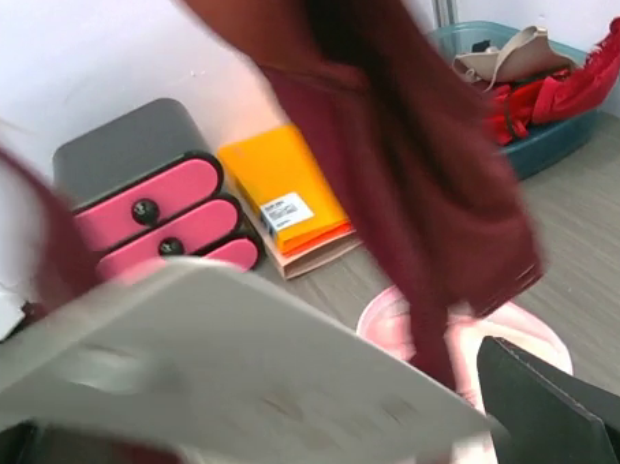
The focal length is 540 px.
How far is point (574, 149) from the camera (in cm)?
67.9
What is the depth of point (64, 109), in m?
0.746
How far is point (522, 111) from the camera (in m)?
0.591
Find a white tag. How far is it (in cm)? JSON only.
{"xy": [288, 209], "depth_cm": 69.5}
